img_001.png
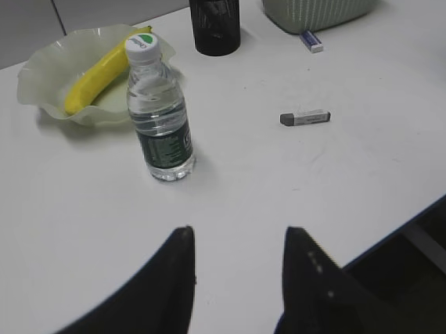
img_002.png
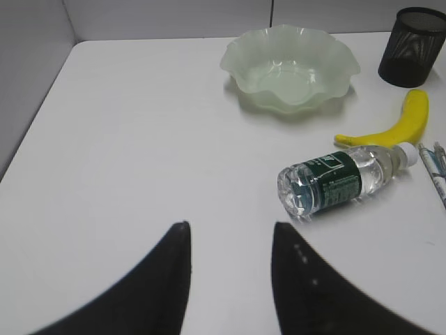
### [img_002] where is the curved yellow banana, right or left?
right

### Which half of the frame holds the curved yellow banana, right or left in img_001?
left

